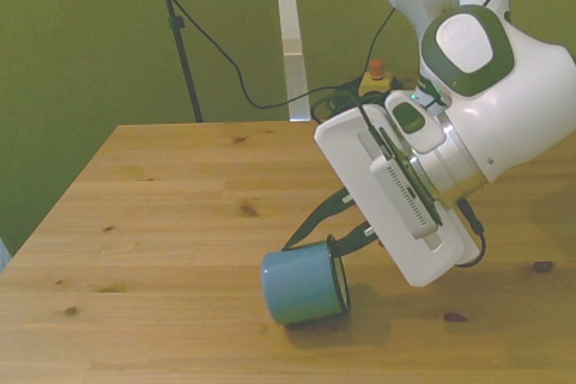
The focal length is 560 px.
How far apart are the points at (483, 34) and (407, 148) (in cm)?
13.1
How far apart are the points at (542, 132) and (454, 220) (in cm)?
12.2
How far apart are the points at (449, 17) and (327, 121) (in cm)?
16.1
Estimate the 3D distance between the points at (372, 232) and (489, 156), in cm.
14.5
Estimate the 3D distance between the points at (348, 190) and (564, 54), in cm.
24.7
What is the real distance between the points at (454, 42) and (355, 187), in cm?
17.4
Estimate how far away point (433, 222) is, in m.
0.56
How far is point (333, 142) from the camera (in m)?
0.56
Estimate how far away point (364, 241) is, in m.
0.58
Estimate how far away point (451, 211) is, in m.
0.57
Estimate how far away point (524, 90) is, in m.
0.51
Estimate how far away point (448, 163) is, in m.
0.52
